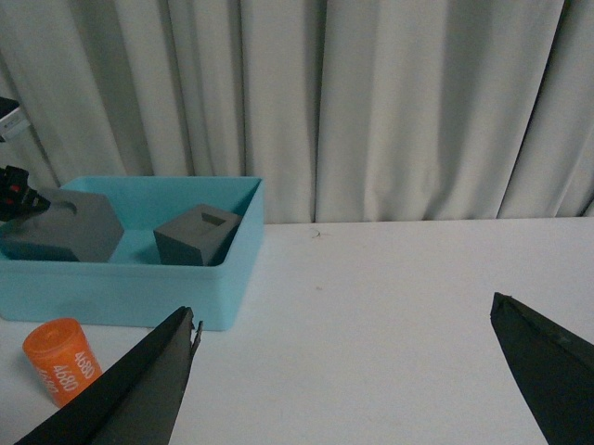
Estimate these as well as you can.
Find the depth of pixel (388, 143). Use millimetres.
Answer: 574 mm
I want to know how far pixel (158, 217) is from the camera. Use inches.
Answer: 24.9 in
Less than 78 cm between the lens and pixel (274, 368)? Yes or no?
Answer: yes
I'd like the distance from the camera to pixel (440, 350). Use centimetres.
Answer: 40.9 cm
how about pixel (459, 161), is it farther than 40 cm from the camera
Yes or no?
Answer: yes
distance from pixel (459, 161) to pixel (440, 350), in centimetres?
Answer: 31.1 cm
